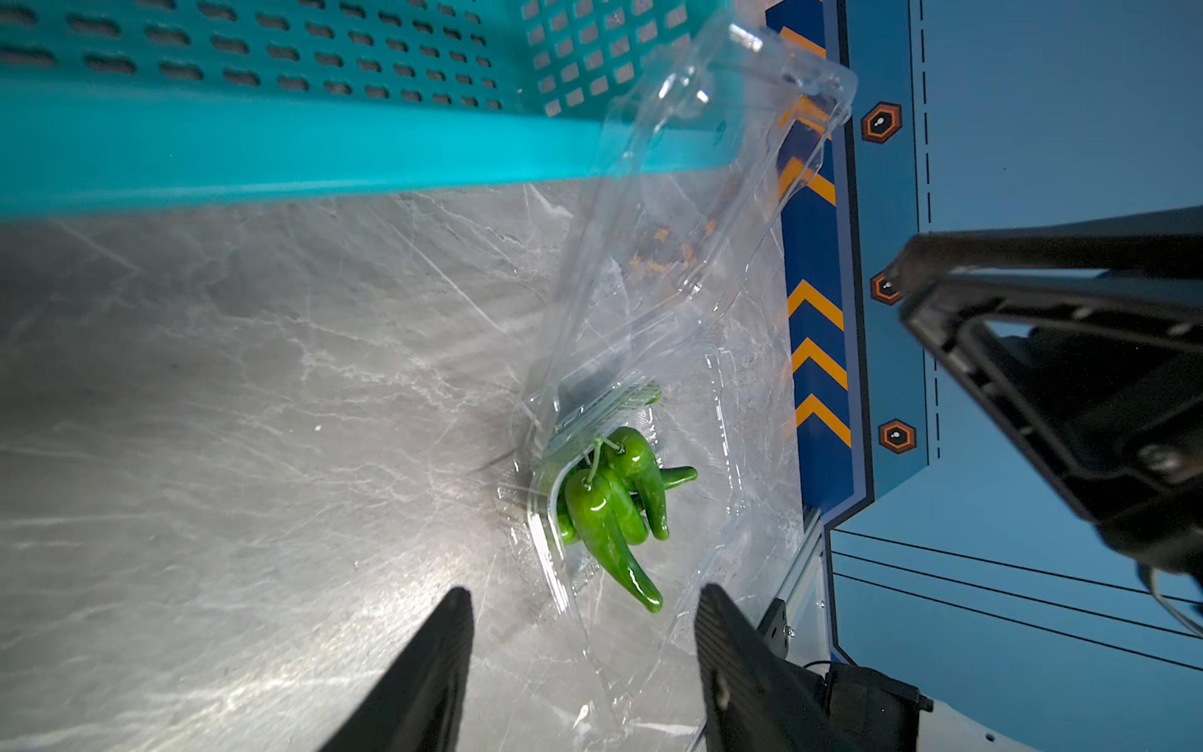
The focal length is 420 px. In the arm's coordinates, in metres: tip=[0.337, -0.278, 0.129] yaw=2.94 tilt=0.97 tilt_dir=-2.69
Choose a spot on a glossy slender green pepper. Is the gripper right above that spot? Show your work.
Glossy slender green pepper: at (595, 499)
Going straight down, the gripper lands at: (378, 517)
Error right in the picture: about 0.098 m
Error up in the picture: about -0.006 m (measured in the arm's xy plane; from this camera angle, the point appears above the landing spot)
Picture right, in the arm's axes = (cos(yaw), sin(yaw)) = (cos(2.94), sin(2.94)) = (-0.980, 0.200)
Picture up, in the arm's axes = (-sin(yaw), cos(yaw)) = (-0.200, -0.980)
Move = error right * picture right + error up * picture up = 0.098 * (-0.980, 0.200) + (-0.006) * (-0.200, -0.980) = (-0.095, 0.025) m
Goal = tip + move = (0.337, -0.278) + (-0.095, 0.025) = (0.242, -0.253) m
Distance to move = sqrt((-0.095)^2 + 0.025^2) = 0.098 m
Lined up (within 0.02 m)? 0.098 >= 0.02, so no
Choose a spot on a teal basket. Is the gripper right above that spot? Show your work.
Teal basket: at (169, 103)
Going straight down, the gripper lands at: (378, 517)
Error right in the picture: about -0.070 m
Error up in the picture: about 0.079 m
Picture right, in the arm's axes = (cos(yaw), sin(yaw)) = (cos(2.94), sin(2.94)) = (-0.980, 0.200)
Picture up, in the arm's axes = (-sin(yaw), cos(yaw)) = (-0.200, -0.980)
Move = error right * picture right + error up * picture up = -0.070 * (-0.980, 0.200) + 0.079 * (-0.200, -0.980) = (0.053, -0.091) m
Goal = tip + move = (0.337, -0.278) + (0.053, -0.091) = (0.390, -0.369) m
Distance to move = sqrt(0.053^2 + (-0.091)^2) = 0.105 m
Lined up (within 0.02 m)? 0.105 >= 0.02, so no
